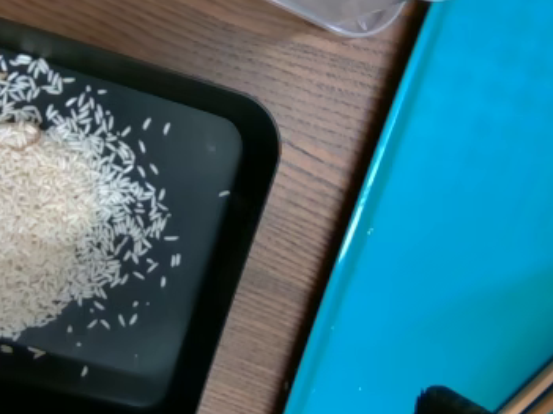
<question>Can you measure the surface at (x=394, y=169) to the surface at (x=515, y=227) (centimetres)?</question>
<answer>7.8 cm</answer>
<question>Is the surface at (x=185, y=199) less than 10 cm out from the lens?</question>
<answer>No</answer>
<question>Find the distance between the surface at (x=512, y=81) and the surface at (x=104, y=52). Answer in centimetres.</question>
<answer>20.9 cm</answer>
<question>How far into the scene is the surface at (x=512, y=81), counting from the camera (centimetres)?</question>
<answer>29.0 cm</answer>
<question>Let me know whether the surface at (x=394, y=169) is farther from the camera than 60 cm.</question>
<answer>No</answer>
